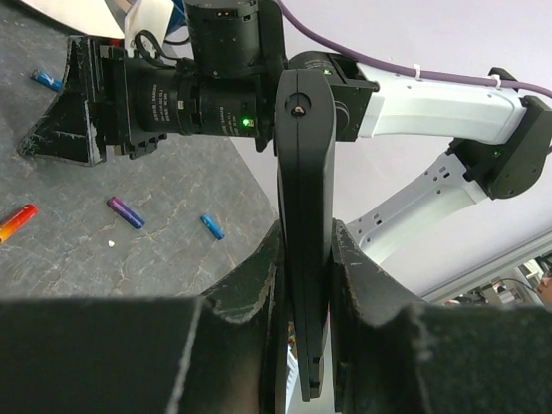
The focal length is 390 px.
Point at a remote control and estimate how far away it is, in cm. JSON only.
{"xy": [304, 167], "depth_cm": 8.1}
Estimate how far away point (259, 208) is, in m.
0.758
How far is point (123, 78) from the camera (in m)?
0.305
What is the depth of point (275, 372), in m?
0.081
